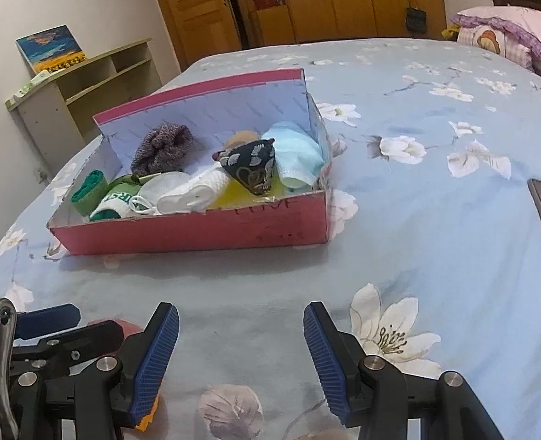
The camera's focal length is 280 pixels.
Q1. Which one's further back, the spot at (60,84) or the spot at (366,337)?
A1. spot at (60,84)

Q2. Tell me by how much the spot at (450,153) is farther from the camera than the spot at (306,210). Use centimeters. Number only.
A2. 6.9

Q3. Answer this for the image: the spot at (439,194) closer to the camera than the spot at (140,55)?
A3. yes

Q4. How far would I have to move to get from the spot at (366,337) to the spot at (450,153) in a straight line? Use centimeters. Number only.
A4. 23.3

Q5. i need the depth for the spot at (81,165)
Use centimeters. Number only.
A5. 43.8

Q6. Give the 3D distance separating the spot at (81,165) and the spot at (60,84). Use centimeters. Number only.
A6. 125.7

